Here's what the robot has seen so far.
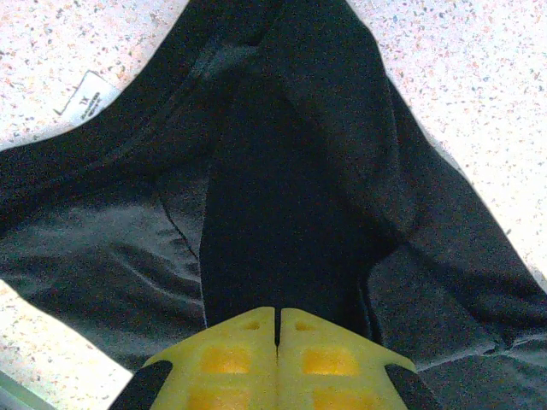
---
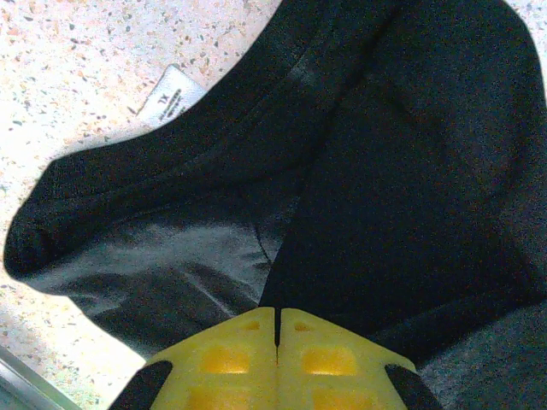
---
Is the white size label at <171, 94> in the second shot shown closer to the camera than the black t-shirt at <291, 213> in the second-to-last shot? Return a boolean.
true
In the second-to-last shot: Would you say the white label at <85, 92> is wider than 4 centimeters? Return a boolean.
false
